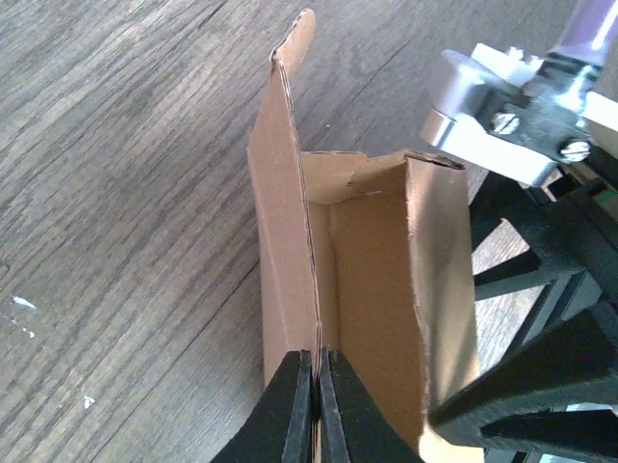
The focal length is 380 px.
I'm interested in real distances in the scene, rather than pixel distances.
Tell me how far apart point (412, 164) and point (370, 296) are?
2.99 inches

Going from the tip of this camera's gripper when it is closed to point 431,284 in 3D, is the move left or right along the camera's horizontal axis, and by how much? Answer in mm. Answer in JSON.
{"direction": "right", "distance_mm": 44}

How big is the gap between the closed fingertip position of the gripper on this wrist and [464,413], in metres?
0.067

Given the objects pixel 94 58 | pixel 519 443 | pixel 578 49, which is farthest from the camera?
pixel 94 58

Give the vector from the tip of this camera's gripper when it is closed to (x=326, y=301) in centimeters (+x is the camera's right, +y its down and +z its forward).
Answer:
(0.7, 0.3, 11.8)

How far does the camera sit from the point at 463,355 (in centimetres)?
15.4

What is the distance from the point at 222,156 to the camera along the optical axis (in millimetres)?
233

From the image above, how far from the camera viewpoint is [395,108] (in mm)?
265

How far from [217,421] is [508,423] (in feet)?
0.514

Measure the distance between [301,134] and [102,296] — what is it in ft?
0.502

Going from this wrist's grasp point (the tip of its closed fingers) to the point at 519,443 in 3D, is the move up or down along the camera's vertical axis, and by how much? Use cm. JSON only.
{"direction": "down", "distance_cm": 3.8}

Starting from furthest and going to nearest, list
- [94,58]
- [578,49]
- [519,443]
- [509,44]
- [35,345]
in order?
[509,44], [94,58], [35,345], [519,443], [578,49]

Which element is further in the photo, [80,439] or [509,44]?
[509,44]

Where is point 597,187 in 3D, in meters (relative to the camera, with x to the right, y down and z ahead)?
(0.092, -0.015, 0.121)

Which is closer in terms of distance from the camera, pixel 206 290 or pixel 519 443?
pixel 519 443

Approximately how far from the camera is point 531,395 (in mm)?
107

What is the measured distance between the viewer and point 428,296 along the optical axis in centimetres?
14.3

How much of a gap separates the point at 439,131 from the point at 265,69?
0.176 meters

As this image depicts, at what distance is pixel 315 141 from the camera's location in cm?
24.8

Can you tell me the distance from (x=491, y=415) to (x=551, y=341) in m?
0.036

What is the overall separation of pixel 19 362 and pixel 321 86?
0.781 ft

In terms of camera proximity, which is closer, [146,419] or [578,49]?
[578,49]

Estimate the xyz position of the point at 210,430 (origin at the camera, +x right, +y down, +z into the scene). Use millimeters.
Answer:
(-59, 113, 217)

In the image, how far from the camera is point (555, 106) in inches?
3.54

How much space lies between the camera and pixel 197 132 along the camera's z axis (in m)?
0.231

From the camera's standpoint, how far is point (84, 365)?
0.672 feet

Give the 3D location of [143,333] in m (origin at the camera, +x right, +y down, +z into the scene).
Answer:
(-0.096, 0.056, 0.213)
